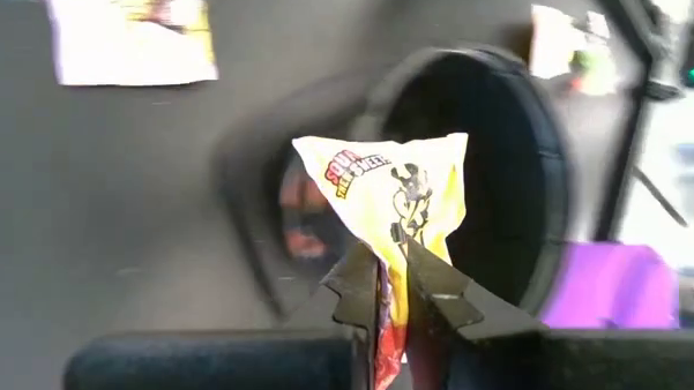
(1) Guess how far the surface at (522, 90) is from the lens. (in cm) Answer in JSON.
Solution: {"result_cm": 23.9}
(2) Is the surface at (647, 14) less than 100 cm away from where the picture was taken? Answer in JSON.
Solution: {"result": true}
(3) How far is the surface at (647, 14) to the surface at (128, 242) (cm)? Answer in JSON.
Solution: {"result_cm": 76.5}
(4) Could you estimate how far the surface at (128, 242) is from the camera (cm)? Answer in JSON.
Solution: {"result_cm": 23.5}
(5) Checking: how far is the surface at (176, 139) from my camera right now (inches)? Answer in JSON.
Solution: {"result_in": 9.8}
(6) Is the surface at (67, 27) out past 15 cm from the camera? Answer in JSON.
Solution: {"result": true}
